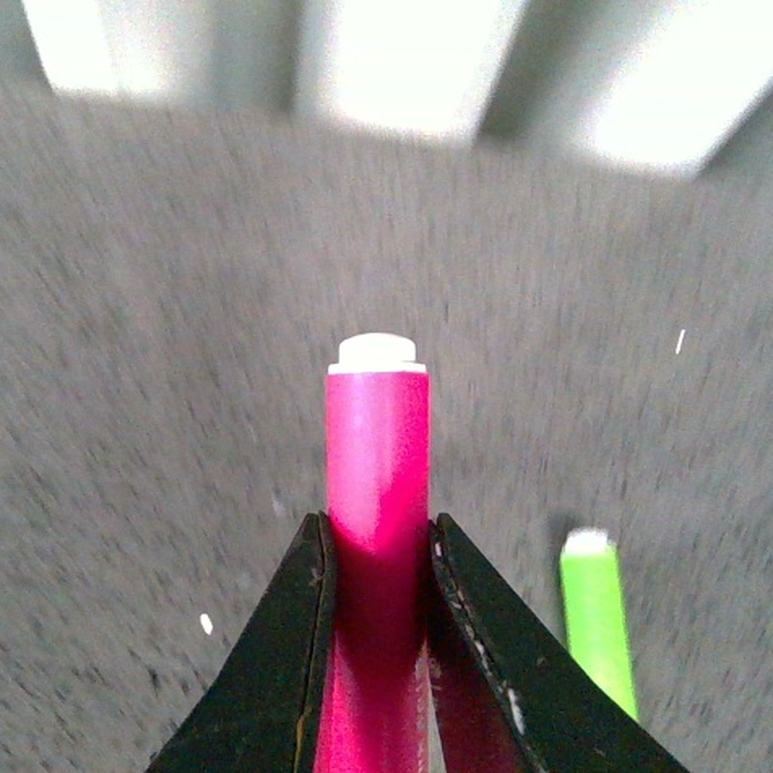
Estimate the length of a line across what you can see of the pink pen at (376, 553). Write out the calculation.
Real size: about 1.2 cm
Edge pixels: (338, 553), (426, 555)
Size in the image = sqrt((426 - 338)^2 + (555 - 553)^2) = 88 px
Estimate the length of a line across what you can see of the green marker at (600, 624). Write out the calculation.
Real size: about 1.7 cm
Edge pixels: (568, 629), (624, 622)
Size in the image = sqrt((624 - 568)^2 + (629 - 622)^2) = 56 px
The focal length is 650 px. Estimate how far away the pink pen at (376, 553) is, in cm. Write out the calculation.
Depth = focal length * real size / size in the image = 650 * 1.2 / 88 = 8.9 cm
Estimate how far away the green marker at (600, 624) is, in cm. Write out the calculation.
Depth = focal length * real size / size in the image = 650 * 1.7 / 56 = 19.7 cm
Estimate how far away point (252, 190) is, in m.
0.278
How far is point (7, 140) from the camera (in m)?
0.275
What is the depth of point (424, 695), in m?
0.092
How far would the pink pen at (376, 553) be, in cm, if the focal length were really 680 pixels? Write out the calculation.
Depth = focal length * real size / size in the image = 680 * 1.2 / 88 = 9.3 cm
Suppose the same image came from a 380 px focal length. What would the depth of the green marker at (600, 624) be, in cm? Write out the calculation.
Depth = focal length * real size / size in the image = 380 * 1.7 / 56 = 11.5 cm
